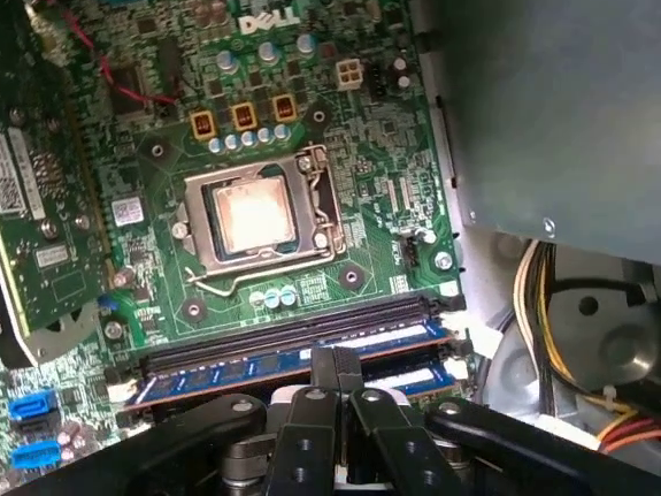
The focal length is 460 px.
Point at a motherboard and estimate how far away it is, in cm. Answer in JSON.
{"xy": [197, 132], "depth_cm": 20.0}
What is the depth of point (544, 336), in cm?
21.8
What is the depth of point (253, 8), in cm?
20.2
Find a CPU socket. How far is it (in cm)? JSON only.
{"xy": [261, 219], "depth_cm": 20.4}
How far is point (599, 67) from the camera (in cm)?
10.8
